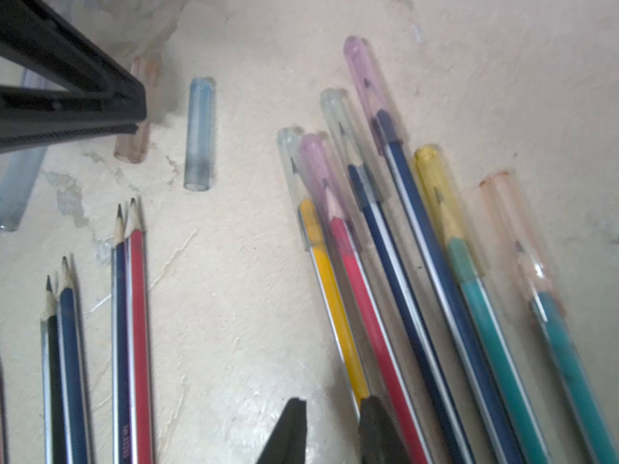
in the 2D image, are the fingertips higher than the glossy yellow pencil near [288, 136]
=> No.
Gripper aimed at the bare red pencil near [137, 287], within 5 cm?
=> No.
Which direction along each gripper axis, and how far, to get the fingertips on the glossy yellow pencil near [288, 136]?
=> Approximately 2.0 cm left, 7.0 cm up and 6.9 cm forward.
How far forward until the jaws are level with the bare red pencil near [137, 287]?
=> That'd be 4.9 cm.
